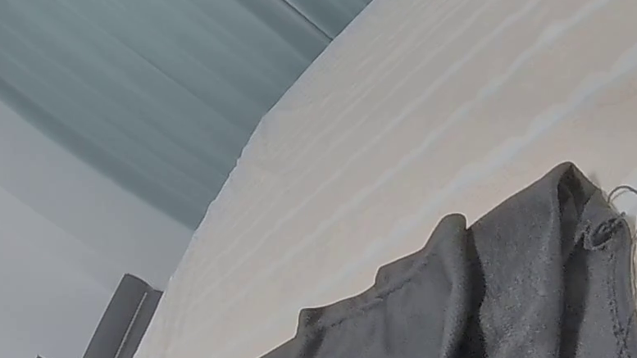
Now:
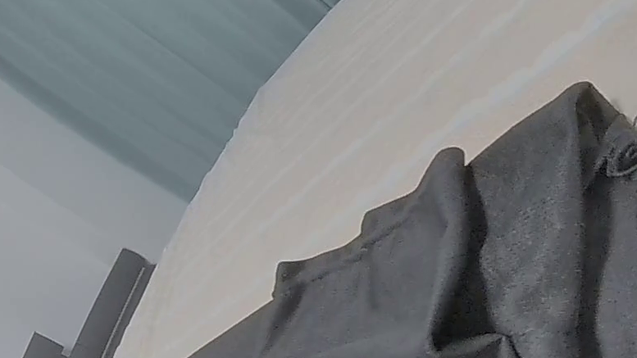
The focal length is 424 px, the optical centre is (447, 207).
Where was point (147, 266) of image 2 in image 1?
[151, 292]
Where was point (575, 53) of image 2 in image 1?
[560, 126]
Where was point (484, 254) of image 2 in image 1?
[483, 312]
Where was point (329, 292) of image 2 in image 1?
[348, 336]
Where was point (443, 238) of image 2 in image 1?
[449, 297]
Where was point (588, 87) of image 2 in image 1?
[570, 166]
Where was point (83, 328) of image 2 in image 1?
[86, 353]
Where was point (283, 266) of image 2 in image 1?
[305, 312]
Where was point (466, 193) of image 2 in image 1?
[468, 256]
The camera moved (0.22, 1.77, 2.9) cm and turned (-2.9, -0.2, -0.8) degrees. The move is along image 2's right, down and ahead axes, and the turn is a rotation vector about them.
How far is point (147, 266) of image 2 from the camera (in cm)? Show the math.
Match in image 1: (151, 292)
Lens distortion: too large to triangulate
Depth by eye: about 208.9 cm
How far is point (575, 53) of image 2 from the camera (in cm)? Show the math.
Match in image 1: (560, 126)
Lens distortion: too large to triangulate
Depth by eye: about 18.1 cm
